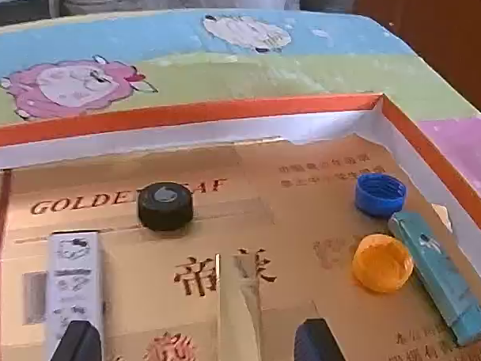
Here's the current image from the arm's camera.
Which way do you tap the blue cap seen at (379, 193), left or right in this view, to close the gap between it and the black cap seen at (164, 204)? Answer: left
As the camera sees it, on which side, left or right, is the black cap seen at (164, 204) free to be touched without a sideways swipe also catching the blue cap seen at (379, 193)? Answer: left
